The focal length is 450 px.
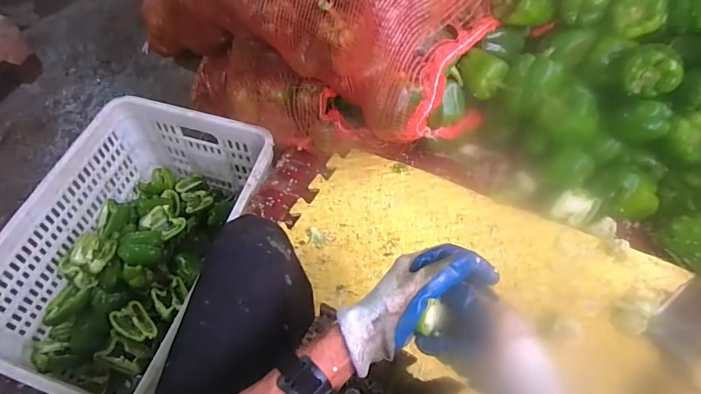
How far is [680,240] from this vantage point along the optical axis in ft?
2.19

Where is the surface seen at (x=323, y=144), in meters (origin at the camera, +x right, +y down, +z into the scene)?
(-0.048, -0.089, 0.770)

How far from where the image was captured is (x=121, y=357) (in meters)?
0.79

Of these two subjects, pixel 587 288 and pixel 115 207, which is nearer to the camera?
pixel 587 288

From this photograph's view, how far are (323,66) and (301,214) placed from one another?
0.23 m

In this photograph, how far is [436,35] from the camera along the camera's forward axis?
66.0 centimetres

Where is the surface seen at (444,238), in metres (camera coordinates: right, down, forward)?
(0.139, 0.063, 0.695)

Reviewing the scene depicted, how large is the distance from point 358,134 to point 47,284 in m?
0.65

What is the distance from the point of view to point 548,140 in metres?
0.72

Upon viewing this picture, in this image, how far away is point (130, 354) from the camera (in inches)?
31.46

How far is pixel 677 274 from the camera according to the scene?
26.00 inches

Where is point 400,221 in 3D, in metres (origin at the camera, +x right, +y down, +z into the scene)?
(0.074, 0.038, 0.708)

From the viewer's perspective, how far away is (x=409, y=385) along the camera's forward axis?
2.721ft

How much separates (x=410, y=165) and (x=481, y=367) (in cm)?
44.1

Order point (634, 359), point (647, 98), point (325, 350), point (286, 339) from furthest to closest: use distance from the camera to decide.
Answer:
point (647, 98), point (634, 359), point (286, 339), point (325, 350)

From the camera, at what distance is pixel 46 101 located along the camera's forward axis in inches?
47.50

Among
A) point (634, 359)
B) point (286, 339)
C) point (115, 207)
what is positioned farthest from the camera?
point (115, 207)

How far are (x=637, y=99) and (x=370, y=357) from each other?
568mm

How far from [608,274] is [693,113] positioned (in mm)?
264

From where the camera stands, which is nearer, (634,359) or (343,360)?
(343,360)

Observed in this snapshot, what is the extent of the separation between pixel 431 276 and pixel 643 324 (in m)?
0.36

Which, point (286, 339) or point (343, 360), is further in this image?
point (286, 339)

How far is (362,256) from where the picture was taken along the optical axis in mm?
670
